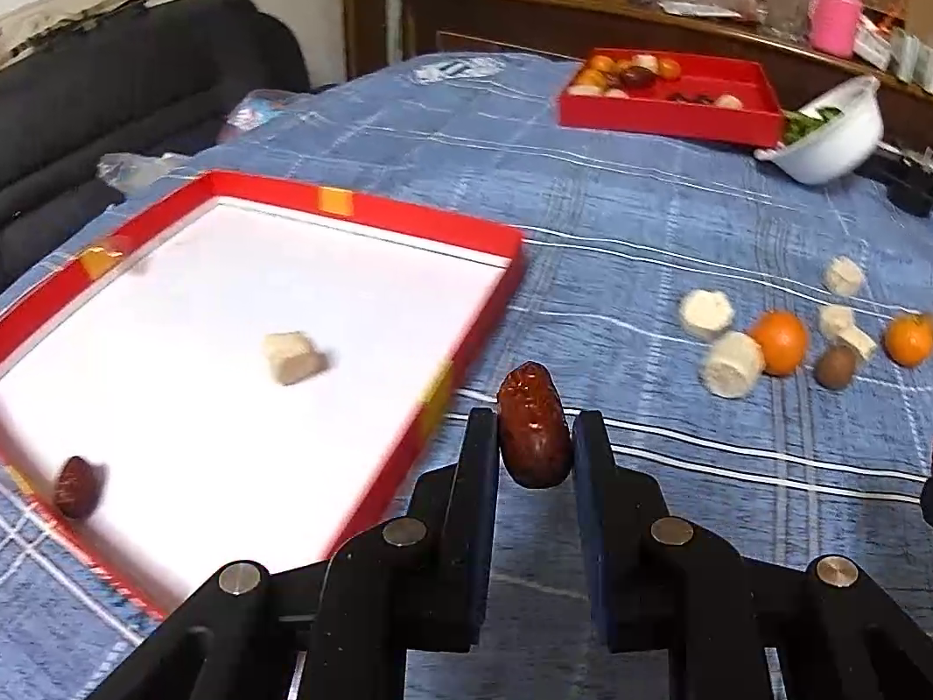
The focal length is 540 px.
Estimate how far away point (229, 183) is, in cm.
36.0
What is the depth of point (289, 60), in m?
1.21
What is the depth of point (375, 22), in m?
1.34
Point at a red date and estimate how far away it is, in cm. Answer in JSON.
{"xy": [534, 436], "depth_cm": 11.2}
